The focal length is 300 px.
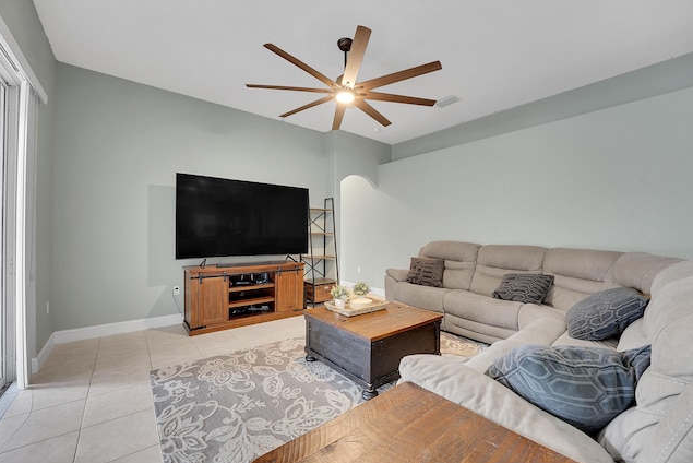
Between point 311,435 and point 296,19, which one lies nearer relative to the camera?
point 311,435

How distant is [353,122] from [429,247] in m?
2.26

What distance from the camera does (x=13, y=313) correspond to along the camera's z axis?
2.27m

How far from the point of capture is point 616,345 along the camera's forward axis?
1.93 m

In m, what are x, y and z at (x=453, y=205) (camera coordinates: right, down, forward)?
(1.64, -0.39, 4.64)

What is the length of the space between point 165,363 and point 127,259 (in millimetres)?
1468

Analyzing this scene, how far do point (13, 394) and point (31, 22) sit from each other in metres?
2.76

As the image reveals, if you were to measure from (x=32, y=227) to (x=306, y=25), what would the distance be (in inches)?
106

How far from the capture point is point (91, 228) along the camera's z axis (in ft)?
10.8

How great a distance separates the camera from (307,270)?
5036mm

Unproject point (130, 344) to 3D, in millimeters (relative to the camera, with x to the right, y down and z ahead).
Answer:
(-2236, 1169, 3116)

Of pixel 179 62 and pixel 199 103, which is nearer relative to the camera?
pixel 179 62

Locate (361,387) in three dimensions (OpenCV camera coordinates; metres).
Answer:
(0.11, 1.18, 2.28)

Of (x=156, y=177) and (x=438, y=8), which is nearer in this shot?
(x=438, y=8)

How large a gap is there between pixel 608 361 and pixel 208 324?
11.8 feet

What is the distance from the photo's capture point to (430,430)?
2.72 feet

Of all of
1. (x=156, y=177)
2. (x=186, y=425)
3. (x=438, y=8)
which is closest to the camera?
(x=186, y=425)

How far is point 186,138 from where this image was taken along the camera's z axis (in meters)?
3.86

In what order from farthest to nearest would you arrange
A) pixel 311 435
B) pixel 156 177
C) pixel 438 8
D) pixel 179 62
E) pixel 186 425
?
pixel 156 177 > pixel 179 62 > pixel 438 8 > pixel 186 425 > pixel 311 435

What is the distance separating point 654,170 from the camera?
2.99 meters

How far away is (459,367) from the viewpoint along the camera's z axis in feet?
3.74

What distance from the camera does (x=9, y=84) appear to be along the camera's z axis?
2206mm

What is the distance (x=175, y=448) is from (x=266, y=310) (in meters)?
2.43
